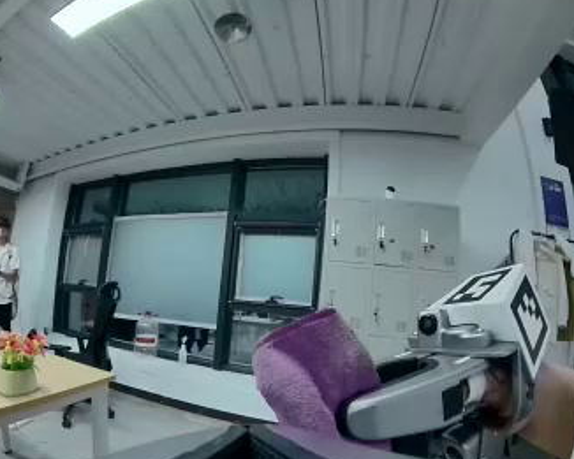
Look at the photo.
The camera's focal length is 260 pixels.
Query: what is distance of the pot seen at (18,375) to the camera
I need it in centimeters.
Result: about 46.8 cm
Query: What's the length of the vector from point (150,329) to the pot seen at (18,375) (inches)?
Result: about 88.9 in
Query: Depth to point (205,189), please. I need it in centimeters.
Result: about 312.9 cm
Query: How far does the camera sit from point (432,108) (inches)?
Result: about 96.1 in
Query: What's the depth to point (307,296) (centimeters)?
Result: about 259.4 cm
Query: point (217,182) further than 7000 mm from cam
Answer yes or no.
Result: no
